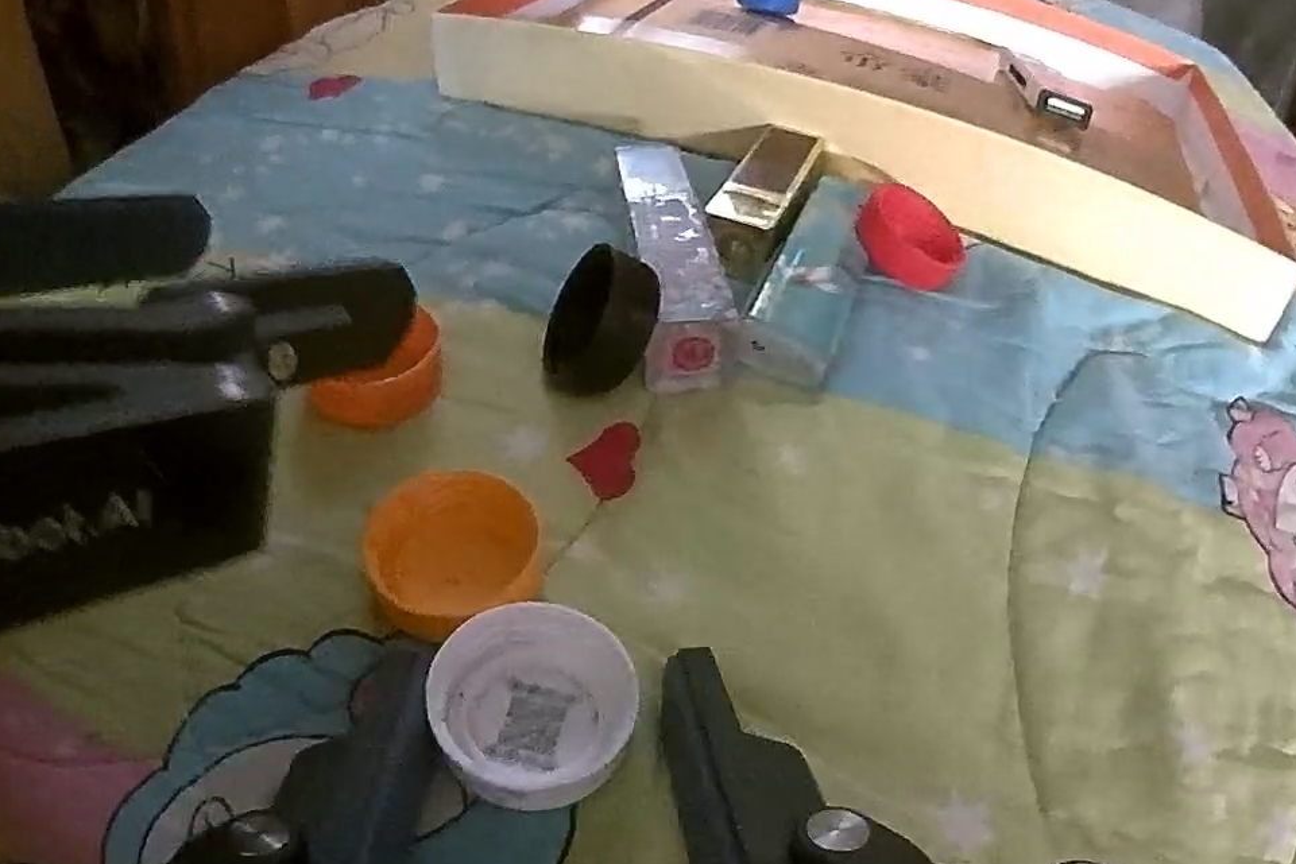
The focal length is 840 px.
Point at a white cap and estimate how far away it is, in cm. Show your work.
Pixel: (529, 689)
Edges: (476, 615), (593, 790)
Apparent span = sqrt((593 - 476)^2 + (790 - 615)^2) = 211 px
Physical span ≈ 3.0 cm
Distance = focal length * physical span / apparent span = 840 * 3.0 / 211 = 11.9 cm
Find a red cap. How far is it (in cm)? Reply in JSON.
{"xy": [904, 232], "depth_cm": 19.9}
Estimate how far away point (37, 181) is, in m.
0.26
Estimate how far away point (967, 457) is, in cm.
15.9
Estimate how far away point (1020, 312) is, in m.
0.19
